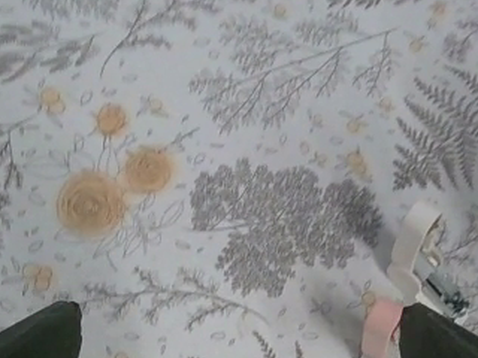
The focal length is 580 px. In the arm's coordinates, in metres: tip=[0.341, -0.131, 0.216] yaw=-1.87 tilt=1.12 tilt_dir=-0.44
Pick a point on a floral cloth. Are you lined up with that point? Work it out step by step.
Floral cloth: at (163, 100)
Spot straight below the gripper: (147, 346)
Offset right in the image ≈ 0.004 m
Offset up in the image ≈ 0.155 m
Image right, in the arm's axes = (cos(yaw), sin(yaw)) = (cos(-1.87), sin(-1.87)) = (-0.295, -0.956)
Image up, in the arm's axes = (-sin(yaw), cos(yaw)) = (0.956, -0.295)
Move = offset right * image right + offset up * image up = 0.004 * (-0.295, -0.956) + 0.155 * (0.956, -0.295) = (0.147, -0.050) m
Goal = tip + move = (0.341, -0.131) + (0.147, -0.050) = (0.488, -0.181) m
Distance to move = sqrt(0.147^2 + (-0.050)^2) = 0.155 m
Lined up (within 0.02 m)? 0.155 >= 0.02, so no
